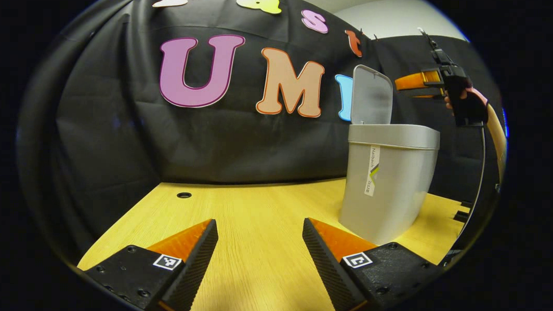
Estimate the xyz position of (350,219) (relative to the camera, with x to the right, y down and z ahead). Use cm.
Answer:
(18.0, 17.3, 34.1)

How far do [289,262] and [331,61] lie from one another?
3.021 ft

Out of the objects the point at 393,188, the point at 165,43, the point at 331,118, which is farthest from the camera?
the point at 331,118

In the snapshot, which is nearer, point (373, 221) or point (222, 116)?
point (373, 221)

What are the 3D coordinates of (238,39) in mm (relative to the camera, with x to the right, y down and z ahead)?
(-130, -515, 482)

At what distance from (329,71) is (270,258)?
33.29 inches

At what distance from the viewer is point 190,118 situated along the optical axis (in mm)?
493

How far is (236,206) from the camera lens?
45.9 cm

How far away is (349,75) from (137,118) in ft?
3.261

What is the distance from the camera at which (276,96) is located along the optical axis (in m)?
0.592

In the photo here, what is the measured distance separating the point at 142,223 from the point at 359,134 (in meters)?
0.558

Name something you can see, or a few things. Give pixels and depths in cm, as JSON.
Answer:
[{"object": "wooden table", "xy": [249, 208], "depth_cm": 45.9}, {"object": "grey desktop bin", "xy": [386, 177], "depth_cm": 25.4}]

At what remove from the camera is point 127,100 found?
0.376 metres

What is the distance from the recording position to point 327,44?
2.212 ft

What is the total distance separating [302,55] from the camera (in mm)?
614

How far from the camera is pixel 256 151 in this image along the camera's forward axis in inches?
24.08

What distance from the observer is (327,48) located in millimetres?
673
